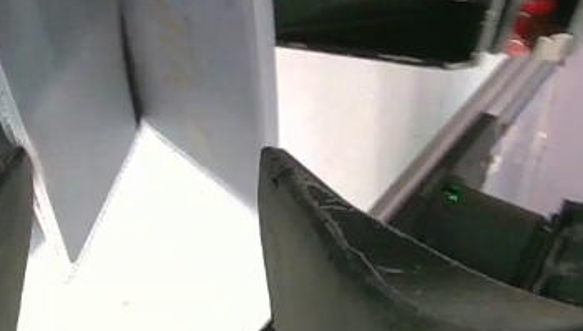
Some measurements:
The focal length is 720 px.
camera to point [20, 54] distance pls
5.7 in
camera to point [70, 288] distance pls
8.6 in
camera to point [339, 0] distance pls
7.1 in
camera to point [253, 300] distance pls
13.2 in
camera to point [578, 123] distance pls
30.1 in
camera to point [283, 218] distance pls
4.7 in
